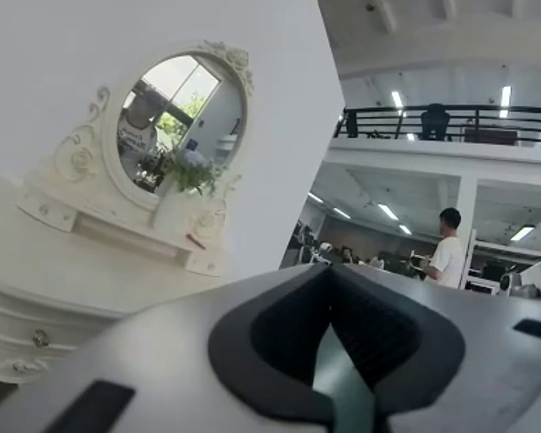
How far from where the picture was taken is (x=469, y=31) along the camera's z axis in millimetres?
1836

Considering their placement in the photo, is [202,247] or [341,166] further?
[341,166]

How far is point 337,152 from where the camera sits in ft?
11.423

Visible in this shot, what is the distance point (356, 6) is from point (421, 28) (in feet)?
5.464

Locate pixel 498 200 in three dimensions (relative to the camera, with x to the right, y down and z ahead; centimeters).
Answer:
(400.4, -0.5, 235.6)

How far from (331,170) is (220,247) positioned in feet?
12.420

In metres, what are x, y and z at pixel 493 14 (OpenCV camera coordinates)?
(4.447, -4.024, 1.313)

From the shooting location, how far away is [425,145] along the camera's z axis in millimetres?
2299

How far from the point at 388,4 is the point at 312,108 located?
184.47 inches

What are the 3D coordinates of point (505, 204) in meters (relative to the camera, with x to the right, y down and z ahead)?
(4.208, 0.094, 2.334)

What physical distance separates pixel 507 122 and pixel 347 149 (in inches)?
114.13

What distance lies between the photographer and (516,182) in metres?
1.355

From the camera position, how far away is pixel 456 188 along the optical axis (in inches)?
97.74

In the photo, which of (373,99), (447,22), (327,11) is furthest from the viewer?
(373,99)

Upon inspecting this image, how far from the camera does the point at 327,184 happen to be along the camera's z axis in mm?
5079

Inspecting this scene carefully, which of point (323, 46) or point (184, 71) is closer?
point (184, 71)

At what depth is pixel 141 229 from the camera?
25.94 inches

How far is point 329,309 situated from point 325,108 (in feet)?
4.400

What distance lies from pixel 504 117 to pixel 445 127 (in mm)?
1043

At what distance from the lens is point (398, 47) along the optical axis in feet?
10.086

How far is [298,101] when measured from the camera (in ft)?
3.355

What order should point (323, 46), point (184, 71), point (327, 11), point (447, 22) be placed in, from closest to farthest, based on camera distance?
point (184, 71)
point (323, 46)
point (447, 22)
point (327, 11)

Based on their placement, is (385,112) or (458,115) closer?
(458,115)
